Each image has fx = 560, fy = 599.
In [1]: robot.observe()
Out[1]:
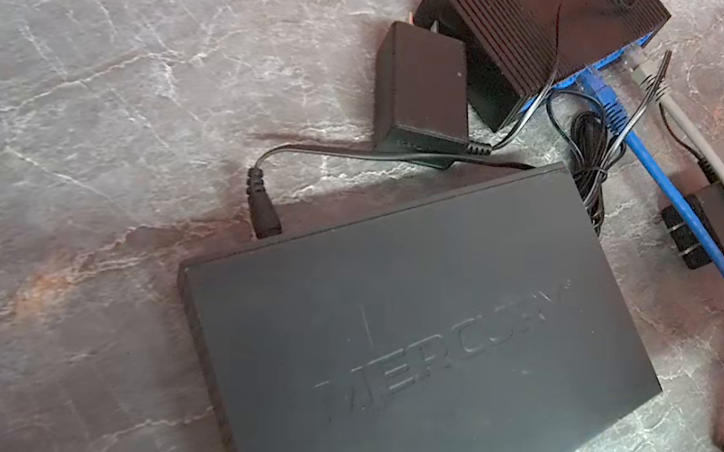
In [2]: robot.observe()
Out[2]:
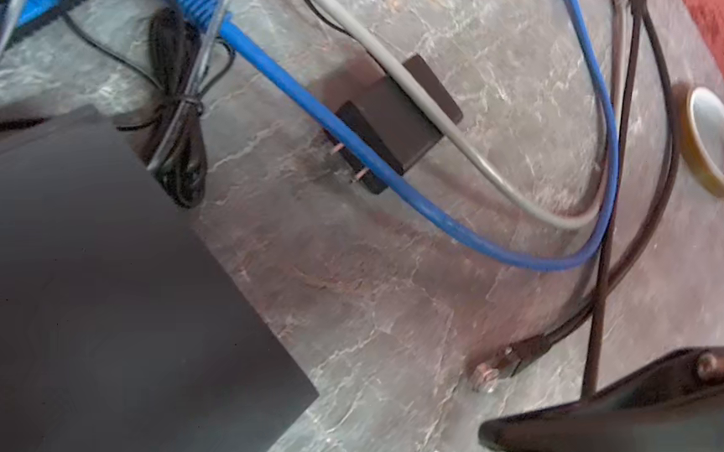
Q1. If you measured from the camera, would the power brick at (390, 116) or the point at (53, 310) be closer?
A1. The point at (53, 310)

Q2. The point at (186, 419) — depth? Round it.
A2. 17 cm

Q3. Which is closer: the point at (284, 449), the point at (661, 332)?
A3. The point at (284, 449)

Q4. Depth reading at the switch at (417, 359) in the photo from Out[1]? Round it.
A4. 19 cm

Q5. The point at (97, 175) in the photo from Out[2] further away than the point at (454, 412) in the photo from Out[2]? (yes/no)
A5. No

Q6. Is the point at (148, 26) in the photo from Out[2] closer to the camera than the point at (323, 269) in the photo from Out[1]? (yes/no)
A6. No

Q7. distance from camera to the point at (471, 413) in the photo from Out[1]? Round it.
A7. 19 cm

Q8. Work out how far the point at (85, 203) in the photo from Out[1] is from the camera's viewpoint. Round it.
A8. 21 cm

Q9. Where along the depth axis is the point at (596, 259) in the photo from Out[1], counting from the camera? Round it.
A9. 23 cm

